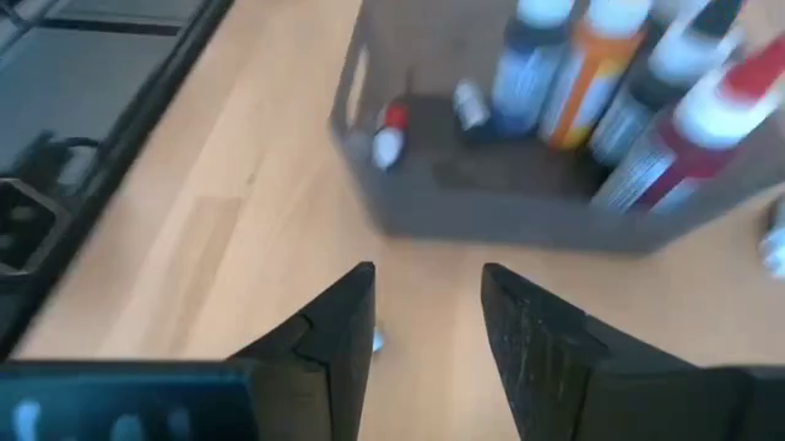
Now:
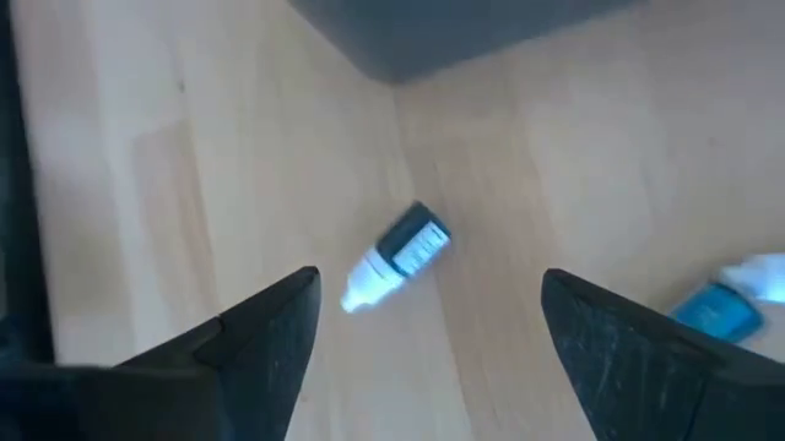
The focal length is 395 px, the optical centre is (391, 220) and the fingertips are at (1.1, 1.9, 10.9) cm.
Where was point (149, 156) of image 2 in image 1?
[203, 213]
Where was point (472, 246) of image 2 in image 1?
[398, 359]
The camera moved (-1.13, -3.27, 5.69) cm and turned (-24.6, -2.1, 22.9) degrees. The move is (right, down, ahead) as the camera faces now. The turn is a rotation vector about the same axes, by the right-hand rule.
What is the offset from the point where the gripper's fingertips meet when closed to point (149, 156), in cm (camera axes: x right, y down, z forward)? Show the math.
Same point in image 1: (203, 213)
Lens distortion: small
Without the rotation = (203, 213) rotated by (24.6, 2.1, -22.9) degrees = (187, 117)
Parallax in y = 117 - 156 = -39 px
Pixels from centre = 117 - 220 = -103 px
Depth = (focal length × move down - pixels from centre × move ahead) / parallax = (395 × (-3.27) - (-103) × 5.69) / (-39) = (-1291.65 - (-586.07)) / (-39) = -705.58 / (-39) = 18.1 cm
Right of the camera ≈ -11.3 cm
Down from the camera ≈ -3.0 cm
Offset = (right, down, depth) - fingertips = (-11.3, -3.0, 18.1) - (1.1, 1.9, 10.9) = (-12.4, -4.9, 7.2) cm
Is that point where the fingertips would close? no
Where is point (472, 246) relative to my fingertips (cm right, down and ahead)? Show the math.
Same point in image 1: (398, 359)
Lens distortion: small
Without the rotation = (398, 359) rotated by (24.6, 2.1, -22.9) degrees = (430, 173)
Parallax in y = 173 - 246 = -73 px
Pixels from centre = 173 - 220 = -47 px
Depth = (focal length × move down - pixels from centre × move ahead) / parallax = (395 × (-3.27) - (-47) × 5.69) / (-73) = (-1291.65 - (-267.43)) / (-73) = -1024.22 / (-73) = 14.0 cm
Right of the camera = (x - centre x) × depth / focal length = (472 - 391) × 14.0 / 395 = 2.9 cm
Down from the camera = (y - centre y) × depth / focal length = (246 - 220) × 14.0 / 395 = 0.9 cm
Offset = (right, down, depth) - fingertips = (2.9, 0.9, 14.0) - (1.1, 1.9, 10.9) = (1.8, -1.0, 3.1) cm
Is that point where the fingertips would close? no
